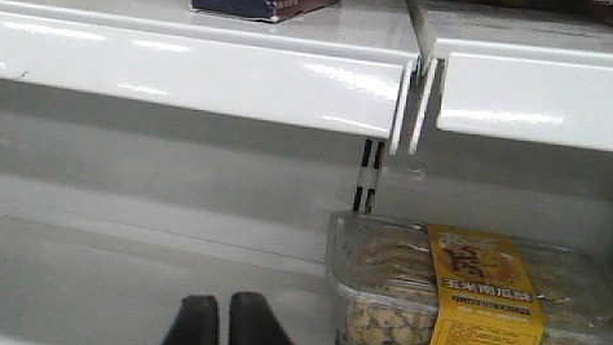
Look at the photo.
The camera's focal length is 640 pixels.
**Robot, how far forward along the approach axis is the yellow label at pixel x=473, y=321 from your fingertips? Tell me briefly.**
295 mm along the approach axis.

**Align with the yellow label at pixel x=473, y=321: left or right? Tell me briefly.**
Easy: right.

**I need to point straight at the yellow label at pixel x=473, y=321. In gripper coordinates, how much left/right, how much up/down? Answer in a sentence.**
Move 187 mm to the right and 190 mm down.

